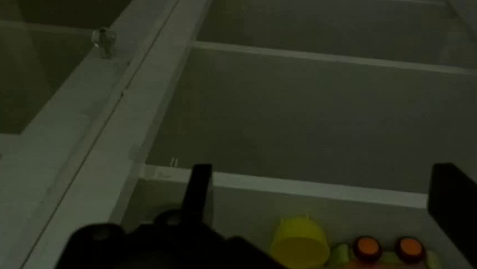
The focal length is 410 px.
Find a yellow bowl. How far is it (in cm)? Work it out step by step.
Location: (299, 245)
Endpoints: (272, 243), (326, 243)
Size in pixels = 326 − 272 = 54 px
True size ≈ 5.3 cm
Distance = focal length × true size / size in pixels = 410 × 5.3 / 54 = 40.2 cm
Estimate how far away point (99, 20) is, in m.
0.653
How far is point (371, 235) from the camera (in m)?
0.432
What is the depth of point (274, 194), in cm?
41.0
